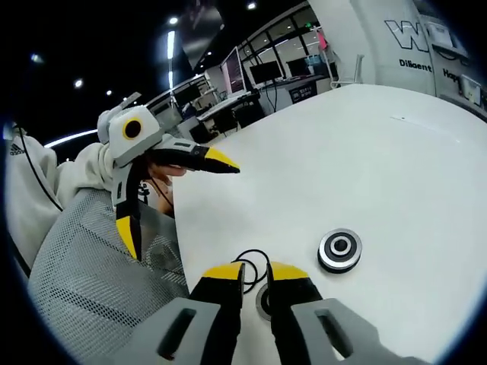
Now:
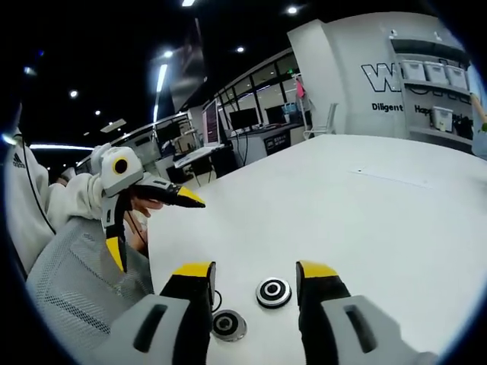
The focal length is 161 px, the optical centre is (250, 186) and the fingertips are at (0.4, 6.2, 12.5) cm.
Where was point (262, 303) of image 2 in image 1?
[325, 265]
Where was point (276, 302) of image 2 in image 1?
[344, 265]
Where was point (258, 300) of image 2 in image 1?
[320, 262]
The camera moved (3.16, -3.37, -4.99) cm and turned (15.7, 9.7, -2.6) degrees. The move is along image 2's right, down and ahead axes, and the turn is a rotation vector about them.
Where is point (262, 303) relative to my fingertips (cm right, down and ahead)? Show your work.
Same point in image 1: (325, 265)
Lens distortion: too large to triangulate
Depth by eye ≈ 15.5 cm
Right of the camera ≈ 1.3 cm
Down from the camera ≈ 13.8 cm
Offset = (right, down, depth) - fingertips = (1.3, 13.8, 15.5) - (0.4, 6.2, 12.5) = (0.9, 7.6, 3.0) cm
If I closed now, would that point be between the fingertips? no
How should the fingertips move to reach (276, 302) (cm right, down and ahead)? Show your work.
Same point in image 1: (344, 265)
Lens distortion: too large to triangulate
Depth by eye ≈ 14.8 cm
Right of the camera ≈ 3.0 cm
Down from the camera ≈ 13.3 cm
Offset = (right, down, depth) - fingertips = (3.0, 13.3, 14.8) - (0.4, 6.2, 12.5) = (2.6, 7.1, 2.3) cm
If I closed now, would that point be between the fingertips? no
